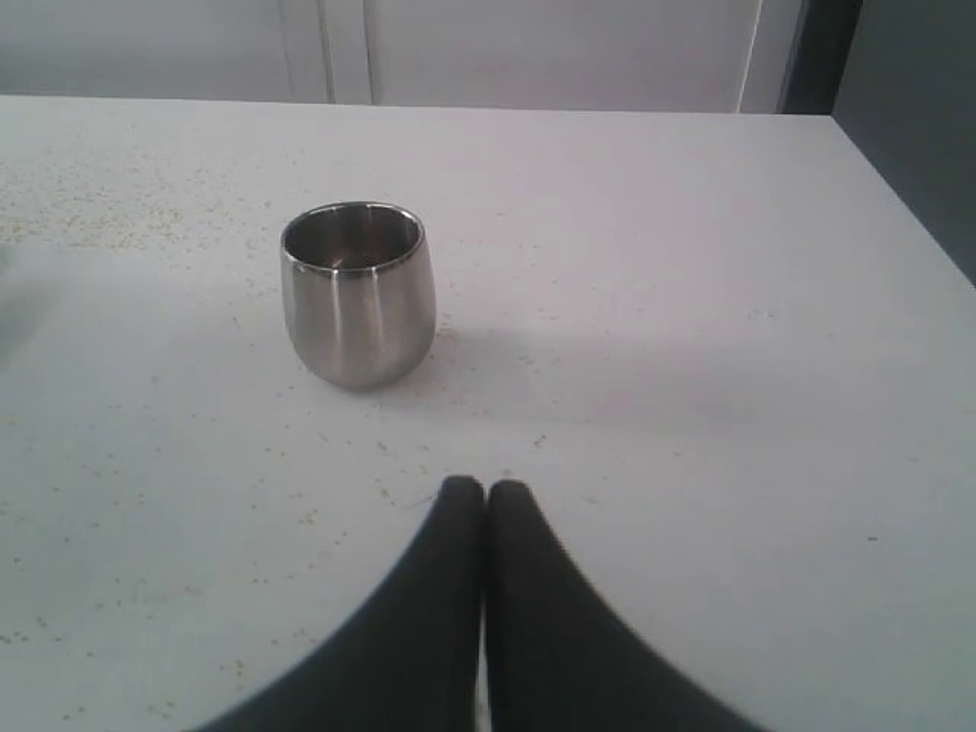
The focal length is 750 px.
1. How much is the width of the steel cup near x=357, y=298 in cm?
7.3
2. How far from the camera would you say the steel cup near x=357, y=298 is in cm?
35.2
